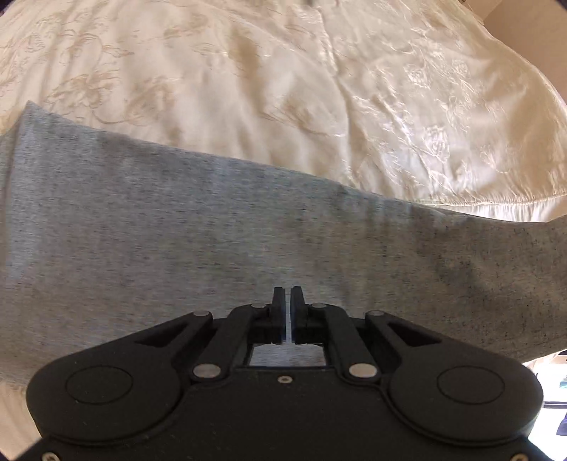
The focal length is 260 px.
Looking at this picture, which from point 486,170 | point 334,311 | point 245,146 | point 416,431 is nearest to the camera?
point 416,431

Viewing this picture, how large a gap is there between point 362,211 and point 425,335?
5.63 inches

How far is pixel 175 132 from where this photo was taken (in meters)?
0.19

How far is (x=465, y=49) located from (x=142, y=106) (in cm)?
64.0

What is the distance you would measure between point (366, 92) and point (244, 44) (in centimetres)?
14.8

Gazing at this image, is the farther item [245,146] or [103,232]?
[245,146]

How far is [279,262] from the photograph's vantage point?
185 millimetres

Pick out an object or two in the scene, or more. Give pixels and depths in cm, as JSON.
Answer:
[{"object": "pants", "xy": [213, 231], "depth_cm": 17.9}]

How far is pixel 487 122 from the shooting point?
33.3cm

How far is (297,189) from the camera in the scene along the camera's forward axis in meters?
0.20

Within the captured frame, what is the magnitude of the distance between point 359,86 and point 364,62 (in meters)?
0.06

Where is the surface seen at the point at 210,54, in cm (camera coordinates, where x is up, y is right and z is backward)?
(18.6, -8.0, -21.8)

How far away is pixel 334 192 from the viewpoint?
20.6cm

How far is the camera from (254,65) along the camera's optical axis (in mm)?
227

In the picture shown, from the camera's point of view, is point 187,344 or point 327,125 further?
point 327,125

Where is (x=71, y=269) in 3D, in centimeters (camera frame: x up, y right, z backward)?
(-2.7, -16.0, -14.4)

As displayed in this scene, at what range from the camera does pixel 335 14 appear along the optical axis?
11.44 inches

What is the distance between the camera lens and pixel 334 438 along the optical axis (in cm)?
3.9
